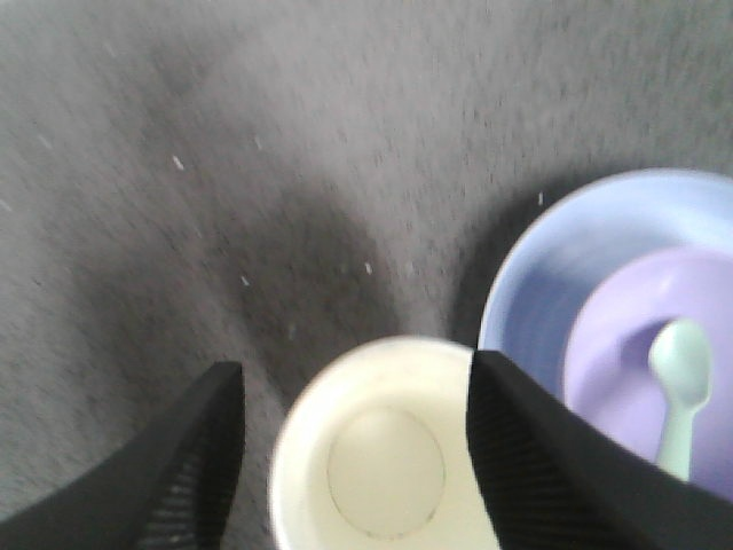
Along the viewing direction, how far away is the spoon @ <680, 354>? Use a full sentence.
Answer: The range from the camera to the spoon @ <680, 354> is 0.284 meters.
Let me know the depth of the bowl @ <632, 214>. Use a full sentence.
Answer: The camera is separated from the bowl @ <632, 214> by 0.308 meters.
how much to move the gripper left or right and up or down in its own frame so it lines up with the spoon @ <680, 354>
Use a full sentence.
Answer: The alignment correction needed for the spoon @ <680, 354> in the end effector's frame is 0.162 meters to the right and 0.082 meters down.
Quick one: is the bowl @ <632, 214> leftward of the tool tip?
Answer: Nope
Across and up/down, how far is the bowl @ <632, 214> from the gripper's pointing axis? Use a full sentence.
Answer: The alignment correction needed for the bowl @ <632, 214> in the gripper's own frame is 0.150 meters to the right and 0.025 meters down.
